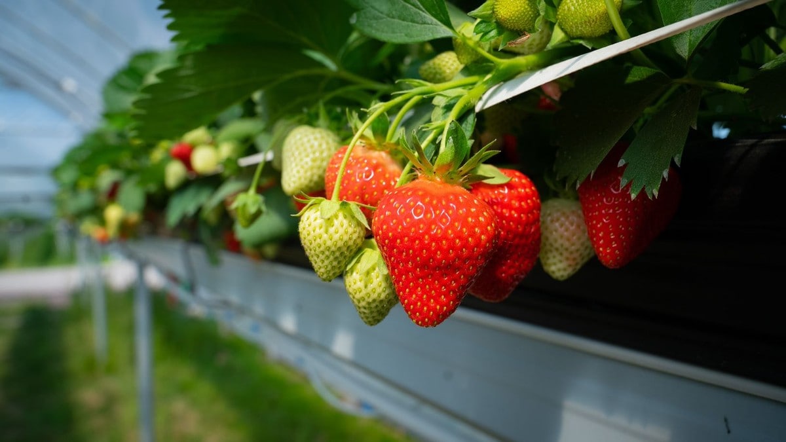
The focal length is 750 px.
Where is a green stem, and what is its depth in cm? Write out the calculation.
Location: (392, 105)
Endpoints: (330, 196), (478, 75)
Apparent size = sqrt((478 - 330)^2 + (196 - 75)^2) = 191 px
True size ≈ 6.5 cm
Depth = focal length * true size / apparent size = 750 * 6.5 / 191 = 25.5 cm
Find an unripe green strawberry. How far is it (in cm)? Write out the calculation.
Location: (369, 284)
Endpoints: (363, 241), (376, 324)
Apparent size = sqrt((376 - 363)^2 + (324 - 241)^2) = 84 px
True size ≈ 2.7 cm
Depth = focal length * true size / apparent size = 750 * 2.7 / 84 = 24.1 cm
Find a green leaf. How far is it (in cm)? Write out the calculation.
Location: (213, 86)
Endpoints: (136, 117), (302, 54)
Apparent size = sqrt((302 - 136)^2 + (117 - 54)^2) = 178 px
True size ≈ 7.7 cm
Depth = focal length * true size / apparent size = 750 * 7.7 / 178 = 32.4 cm
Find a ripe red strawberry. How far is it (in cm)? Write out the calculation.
Location: (433, 245)
Endpoints: (433, 179), (433, 325)
Apparent size = 325 - 179 = 146 px
True size ≈ 4.5 cm
Depth = focal length * true size / apparent size = 750 * 4.5 / 146 = 23.1 cm
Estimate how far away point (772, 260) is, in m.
0.239
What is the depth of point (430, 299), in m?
0.234
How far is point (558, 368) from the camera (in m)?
0.350
